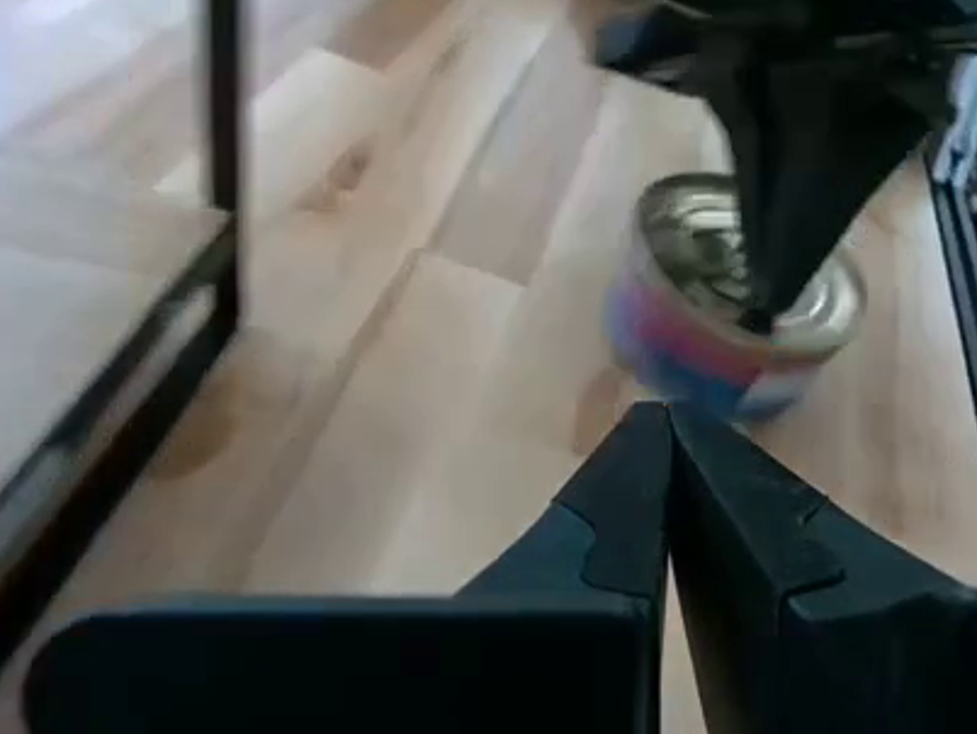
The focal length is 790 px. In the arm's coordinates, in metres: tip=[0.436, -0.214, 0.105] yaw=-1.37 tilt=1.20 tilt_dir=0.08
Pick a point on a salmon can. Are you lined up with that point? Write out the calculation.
Salmon can: at (737, 370)
Where the gripper would land if it went straight down: (501, 725)
Offset right in the image ≈ 0.058 m
Offset up in the image ≈ 0.100 m
Image right, in the arm's axes = (cos(yaw), sin(yaw)) = (cos(-1.37), sin(-1.37)) = (0.199, -0.980)
Image up, in the arm's axes = (-sin(yaw), cos(yaw)) = (0.980, 0.199)
Move = offset right × image right + offset up × image up = 0.058 × (0.199, -0.980) + 0.100 × (0.980, 0.199) = (0.110, -0.037) m
New position = tip + move = (0.436, -0.214) + (0.110, -0.037) = (0.546, -0.251) m
Distance to move = √(0.110² + (-0.037)²) = 0.116 m
Lined up (within 0.02 m)? 0.116 ≥ 0.02, so no
